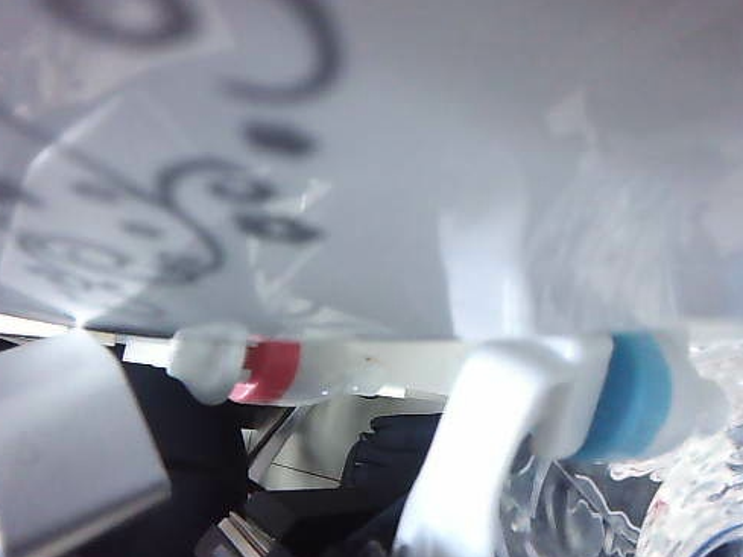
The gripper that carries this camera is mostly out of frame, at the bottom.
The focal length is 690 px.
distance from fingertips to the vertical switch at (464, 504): 0.013 m
